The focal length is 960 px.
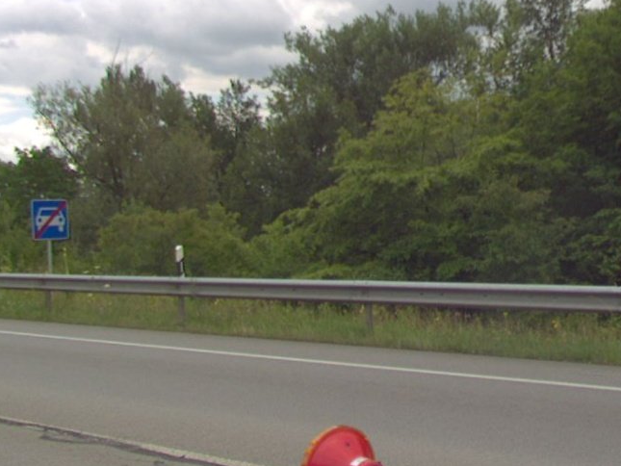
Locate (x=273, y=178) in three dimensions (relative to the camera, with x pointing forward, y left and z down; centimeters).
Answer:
(6621, 231, -363)

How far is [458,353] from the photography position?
1147 centimetres

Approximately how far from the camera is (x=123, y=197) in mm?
50102

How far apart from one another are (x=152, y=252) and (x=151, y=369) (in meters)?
12.1

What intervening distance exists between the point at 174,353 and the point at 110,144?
3729 centimetres

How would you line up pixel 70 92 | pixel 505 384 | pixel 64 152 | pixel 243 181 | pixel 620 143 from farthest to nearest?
pixel 243 181, pixel 64 152, pixel 70 92, pixel 620 143, pixel 505 384

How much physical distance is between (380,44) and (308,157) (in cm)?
1739

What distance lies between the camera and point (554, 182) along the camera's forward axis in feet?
58.9

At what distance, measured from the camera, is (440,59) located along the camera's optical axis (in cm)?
7695

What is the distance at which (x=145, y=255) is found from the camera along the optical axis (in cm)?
2265

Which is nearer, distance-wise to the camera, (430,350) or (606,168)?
(430,350)

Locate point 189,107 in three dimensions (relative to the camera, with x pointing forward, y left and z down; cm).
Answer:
(7462, 902, -930)

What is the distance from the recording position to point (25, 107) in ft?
160

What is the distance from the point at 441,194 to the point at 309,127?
4795 centimetres

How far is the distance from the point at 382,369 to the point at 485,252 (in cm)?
664

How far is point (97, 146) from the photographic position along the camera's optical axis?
159 feet

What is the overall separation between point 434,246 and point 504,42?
26.0 ft

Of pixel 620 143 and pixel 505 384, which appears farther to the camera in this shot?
pixel 620 143

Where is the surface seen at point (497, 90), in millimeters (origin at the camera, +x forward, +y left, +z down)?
(22639, -4503, -3316)

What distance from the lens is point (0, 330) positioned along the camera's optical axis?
1658 cm

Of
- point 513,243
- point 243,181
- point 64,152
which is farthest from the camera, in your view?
point 243,181

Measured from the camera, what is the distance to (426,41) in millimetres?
72881

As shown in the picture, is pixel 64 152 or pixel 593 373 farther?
pixel 64 152
